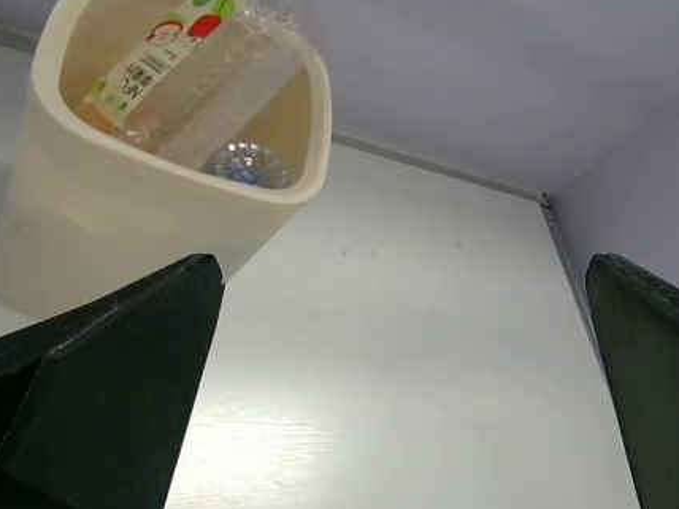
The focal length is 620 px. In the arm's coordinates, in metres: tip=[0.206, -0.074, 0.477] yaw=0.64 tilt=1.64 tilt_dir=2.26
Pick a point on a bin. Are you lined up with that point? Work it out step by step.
Bin: at (99, 213)
Going straight down, the gripper lands: below the picture
Error right in the picture ≈ -0.068 m
Error up in the picture ≈ 0.189 m
Picture right, in the arm's axes = (cos(yaw), sin(yaw)) = (cos(0.64), sin(0.64)) = (0.802, 0.597)
Picture up, in the arm's axes = (-sin(yaw), cos(yaw)) = (-0.597, 0.802)
Move = error right · picture right + error up · picture up = -0.068 · (0.802, 0.597) + 0.189 · (-0.597, 0.802) = (-0.167, 0.111) m
Goal = tip + move = (0.206, -0.074) + (-0.167, 0.111) = (0.039, 0.037) m
Length of the move = √((-0.167)² + 0.111²) = 0.201 m
Lined up (within 0.02 m)? 0.201 ≥ 0.02, so no
